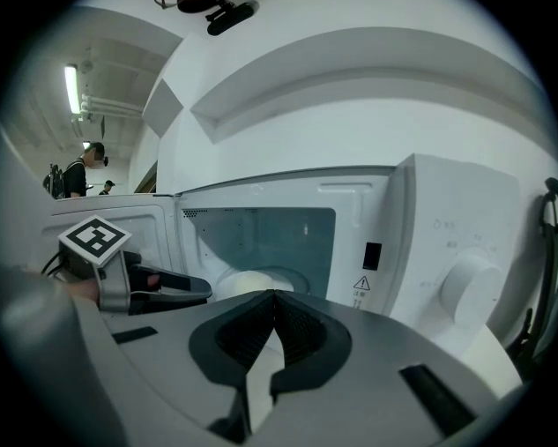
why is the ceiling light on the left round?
it isn't round, it's a long, straight tube-style light.
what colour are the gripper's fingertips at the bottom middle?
they're black.
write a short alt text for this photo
a wide-angle wrist view of a gripper in front of an open microwave, with people in the background.
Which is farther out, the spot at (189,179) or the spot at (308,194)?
The spot at (189,179).
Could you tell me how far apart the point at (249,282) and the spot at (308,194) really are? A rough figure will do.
20 centimetres.
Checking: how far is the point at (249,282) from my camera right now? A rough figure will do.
23 centimetres.
